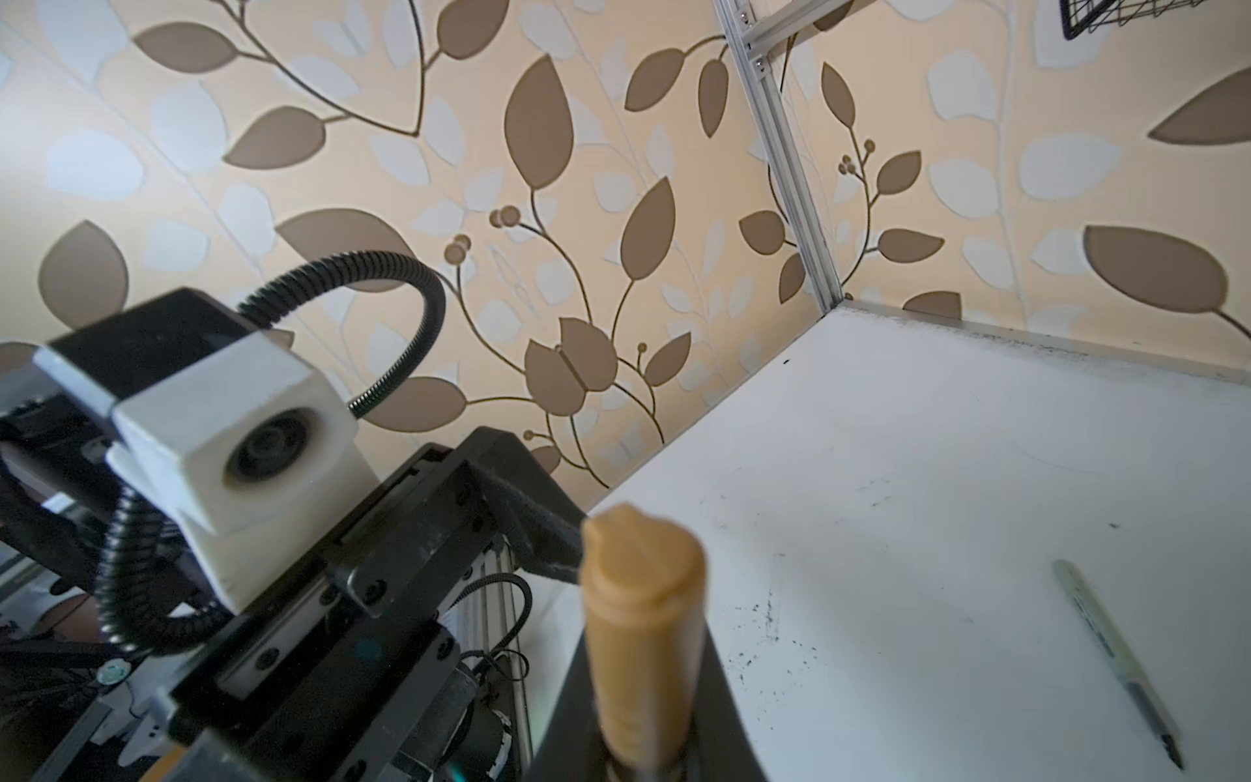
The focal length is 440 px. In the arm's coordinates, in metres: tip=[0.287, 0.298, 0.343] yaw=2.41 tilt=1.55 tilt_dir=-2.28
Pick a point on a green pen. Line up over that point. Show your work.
Green pen: at (1127, 669)
Spot straight below the gripper: below the image
Error right in the image: about 0.182 m
Error up in the image: about 0.113 m
Image right, in the arm's axes = (cos(yaw), sin(yaw)) = (cos(2.41), sin(2.41)) = (-0.744, 0.668)
Image up, in the arm's axes = (-sin(yaw), cos(yaw)) = (-0.668, -0.744)
Move = error right * image right + error up * image up = 0.182 * (-0.744, 0.668) + 0.113 * (-0.668, -0.744) = (-0.211, 0.038) m
Goal = tip + move = (0.287, 0.298) + (-0.211, 0.038) = (0.076, 0.336) m
Length of the move = sqrt((-0.211)^2 + 0.038^2) = 0.214 m
Lined up before moving (within 0.02 m)? 0.214 >= 0.02, so no
